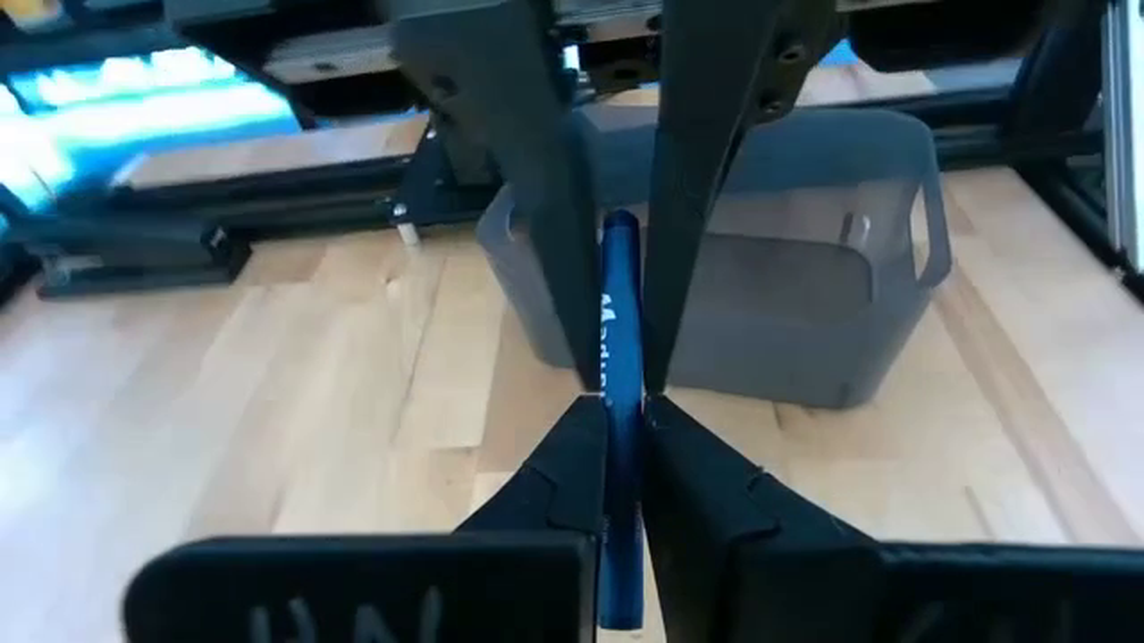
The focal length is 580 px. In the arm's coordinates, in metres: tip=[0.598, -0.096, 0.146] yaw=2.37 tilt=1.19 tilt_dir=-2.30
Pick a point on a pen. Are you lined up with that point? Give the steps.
Pen: pixel (617, 400)
Where the gripper would land if lowered vertically: below the image
Error right in the image ≈ -0.001 m
Error up in the image ≈ 0.000 m
Image right, in the arm's axes = (cos(yaw), sin(yaw)) = (cos(2.37), sin(2.37)) = (-0.717, 0.697)
Image up, in the arm's axes = (-sin(yaw), cos(yaw)) = (-0.697, -0.717)
Move = error right × image right + error up × image up = -0.001 × (-0.717, 0.697) + 0.000 × (-0.697, -0.717) = (0.001, -0.001) m
Goal = tip + move = (0.598, -0.096) + (0.001, -0.001) = (0.599, -0.097) m
Distance to move = √(0.001² + (-0.001)²) = 0.001 m
Lined up (within 0.02 m)? 0.001 < 0.02, so yes
